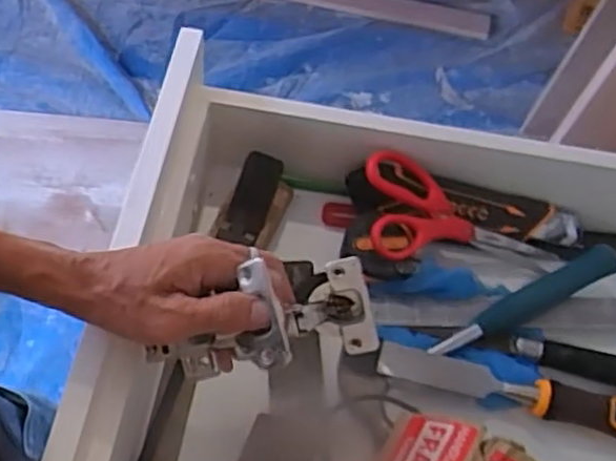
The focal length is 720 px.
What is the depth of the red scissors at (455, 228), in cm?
60.5
